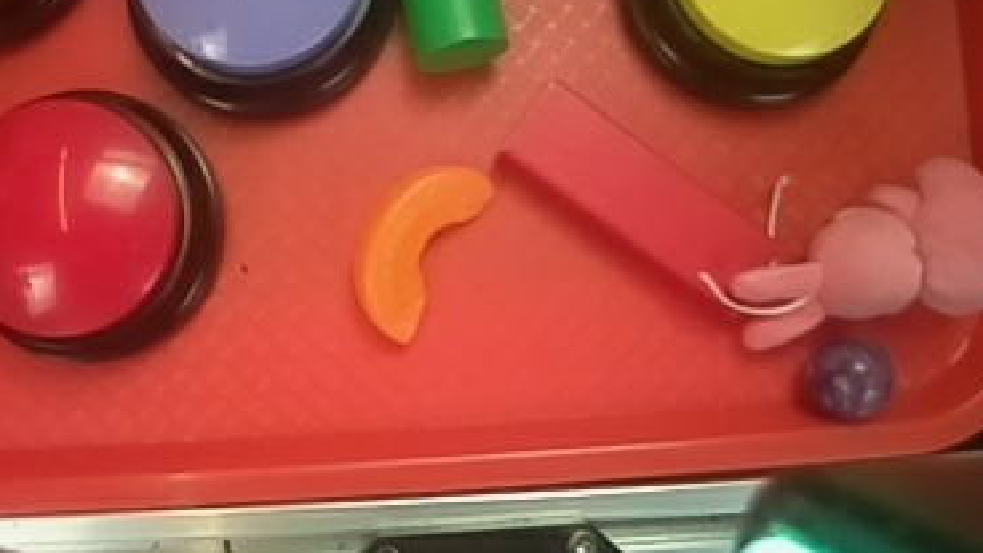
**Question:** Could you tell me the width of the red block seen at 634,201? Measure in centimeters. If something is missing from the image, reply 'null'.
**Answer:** About 3.0 centimetres, judging by the image.

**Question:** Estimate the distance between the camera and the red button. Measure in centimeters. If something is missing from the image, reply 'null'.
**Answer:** The red button sits about 25.5 centimetres away.

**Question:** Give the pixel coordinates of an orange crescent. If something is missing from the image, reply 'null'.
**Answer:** 391,241

